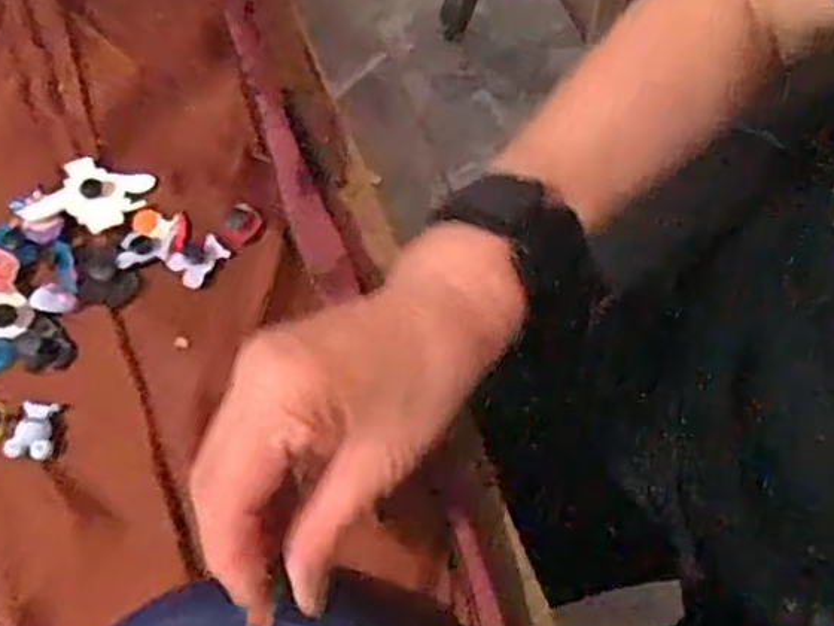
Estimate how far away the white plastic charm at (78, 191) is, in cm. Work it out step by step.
Opposite edges: (15, 215), (157, 180)
Physical span ~ 7.3 cm
Span in pixels = sqrt((157 - 15)**2 + (215 - 180)**2) = 146 px
Focal length ~ 840 px
Distance = focal length * physical span / span in pixels = 840 * 7.3 / 146 = 42.0 cm
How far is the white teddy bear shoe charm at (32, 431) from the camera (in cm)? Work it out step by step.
Opposite edges: (32, 401), (32, 461)
Physical span ~ 2.7 cm
Span in pixels = 461 - 401 = 60 px
Distance = focal length * physical span / span in pixels = 840 * 2.7 / 60 = 37.8 cm
